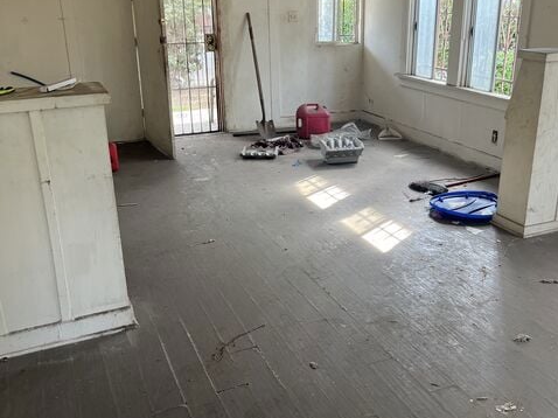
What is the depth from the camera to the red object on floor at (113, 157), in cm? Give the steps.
Edge pixels: (112, 142), (115, 172)
True size across the view ≈ 29.6 cm
Size in pixels = √((115 − 112)² + (172 − 142)²) = 30 px
Focal length ≈ 600 px
Depth = focal length × true size / size in pixels = 600 × 29.6 / 30 = 592.0 cm
